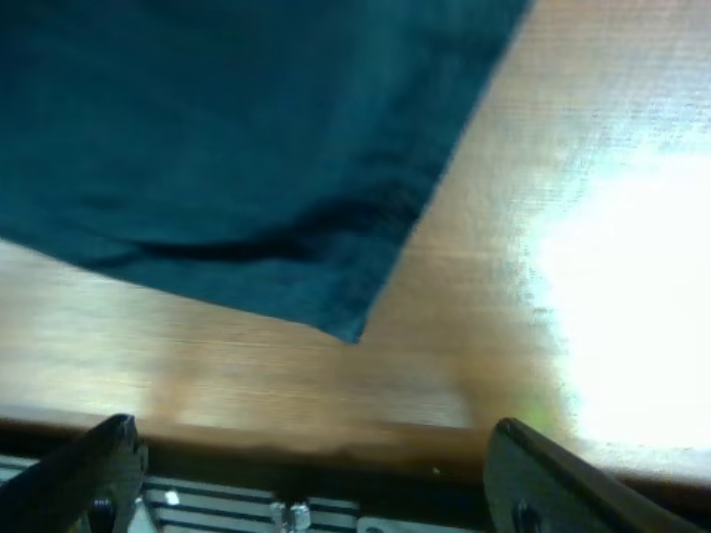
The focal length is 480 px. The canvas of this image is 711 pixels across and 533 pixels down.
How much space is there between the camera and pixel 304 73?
0.16 metres

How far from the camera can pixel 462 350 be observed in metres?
0.22

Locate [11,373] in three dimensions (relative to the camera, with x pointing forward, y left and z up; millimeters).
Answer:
(261, 200, -63)

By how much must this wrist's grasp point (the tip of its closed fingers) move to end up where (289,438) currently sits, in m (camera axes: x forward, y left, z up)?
(0.170, 0.028, -0.061)

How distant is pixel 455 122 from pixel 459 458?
0.18 metres

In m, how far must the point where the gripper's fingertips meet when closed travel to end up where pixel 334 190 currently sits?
0.10

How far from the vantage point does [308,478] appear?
27.8 centimetres

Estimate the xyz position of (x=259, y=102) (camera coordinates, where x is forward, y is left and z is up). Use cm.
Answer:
(16.2, 3.3, 5.6)

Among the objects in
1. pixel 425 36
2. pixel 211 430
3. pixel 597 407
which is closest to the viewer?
pixel 425 36

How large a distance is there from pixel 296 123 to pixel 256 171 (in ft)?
0.08

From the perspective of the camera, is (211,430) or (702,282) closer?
(702,282)

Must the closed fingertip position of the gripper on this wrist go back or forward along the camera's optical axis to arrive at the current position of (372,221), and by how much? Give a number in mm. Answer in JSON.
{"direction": "forward", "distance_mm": 89}

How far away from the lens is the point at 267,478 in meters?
0.28

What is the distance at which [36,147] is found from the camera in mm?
177

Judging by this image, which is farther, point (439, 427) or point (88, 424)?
point (88, 424)

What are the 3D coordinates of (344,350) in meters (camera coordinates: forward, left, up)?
(0.225, 0.006, -0.039)

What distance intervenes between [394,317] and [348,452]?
99 millimetres

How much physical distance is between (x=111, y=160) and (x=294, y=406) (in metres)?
0.15

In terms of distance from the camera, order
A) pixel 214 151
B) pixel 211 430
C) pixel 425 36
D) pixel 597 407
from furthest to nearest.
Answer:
pixel 211 430, pixel 597 407, pixel 214 151, pixel 425 36

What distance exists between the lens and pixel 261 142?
0.557ft

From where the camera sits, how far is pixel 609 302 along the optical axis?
0.648 feet

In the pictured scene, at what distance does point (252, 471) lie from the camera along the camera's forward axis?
0.919 ft

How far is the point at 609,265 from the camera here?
188mm

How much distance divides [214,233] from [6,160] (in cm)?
8.9

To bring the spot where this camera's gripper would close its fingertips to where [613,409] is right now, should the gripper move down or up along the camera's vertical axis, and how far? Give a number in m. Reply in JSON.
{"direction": "down", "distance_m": 0.030}

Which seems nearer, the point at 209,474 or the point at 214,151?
the point at 214,151

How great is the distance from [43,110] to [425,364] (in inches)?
7.47
